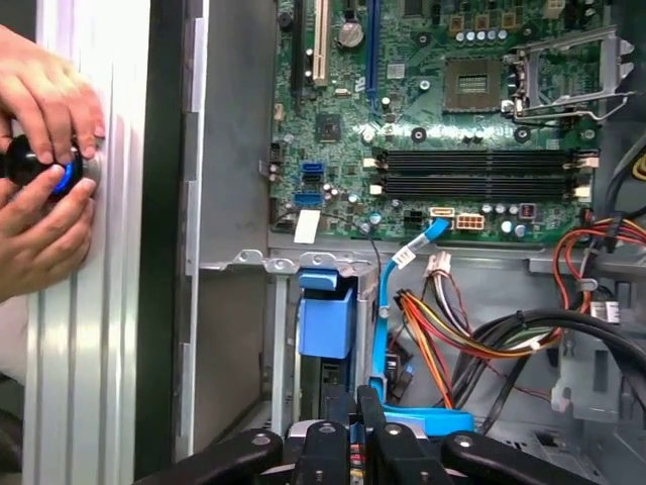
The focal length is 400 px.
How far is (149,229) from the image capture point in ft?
0.614

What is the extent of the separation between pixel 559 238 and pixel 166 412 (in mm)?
283

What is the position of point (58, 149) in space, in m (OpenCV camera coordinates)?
(-0.238, -0.089, 0.355)

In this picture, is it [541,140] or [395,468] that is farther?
[541,140]

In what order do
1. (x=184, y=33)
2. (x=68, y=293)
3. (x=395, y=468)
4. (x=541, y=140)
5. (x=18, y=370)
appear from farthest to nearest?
(x=18, y=370), (x=68, y=293), (x=541, y=140), (x=184, y=33), (x=395, y=468)

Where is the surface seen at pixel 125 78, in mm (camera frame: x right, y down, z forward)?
(-196, -168, 393)

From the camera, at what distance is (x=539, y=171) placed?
29.1 centimetres

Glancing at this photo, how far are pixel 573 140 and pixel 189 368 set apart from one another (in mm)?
300

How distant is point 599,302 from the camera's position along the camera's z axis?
0.260m

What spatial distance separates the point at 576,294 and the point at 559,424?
10.6cm

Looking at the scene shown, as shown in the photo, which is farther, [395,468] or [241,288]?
[241,288]

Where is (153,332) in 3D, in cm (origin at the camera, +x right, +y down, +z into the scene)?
(-7.9, 4.0, 18.7)

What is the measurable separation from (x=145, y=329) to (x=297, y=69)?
0.802 ft

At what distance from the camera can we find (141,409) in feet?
0.618

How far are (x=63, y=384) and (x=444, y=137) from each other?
1.453 ft

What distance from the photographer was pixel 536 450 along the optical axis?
0.952ft

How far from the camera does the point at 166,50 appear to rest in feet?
0.605

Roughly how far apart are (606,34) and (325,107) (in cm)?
20.1

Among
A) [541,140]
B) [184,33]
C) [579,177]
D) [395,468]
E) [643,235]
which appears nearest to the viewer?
[395,468]

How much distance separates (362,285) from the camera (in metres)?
0.207

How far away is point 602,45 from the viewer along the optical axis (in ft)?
0.903

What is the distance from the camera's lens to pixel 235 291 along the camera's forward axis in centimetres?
29.2

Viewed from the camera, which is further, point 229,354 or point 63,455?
point 63,455
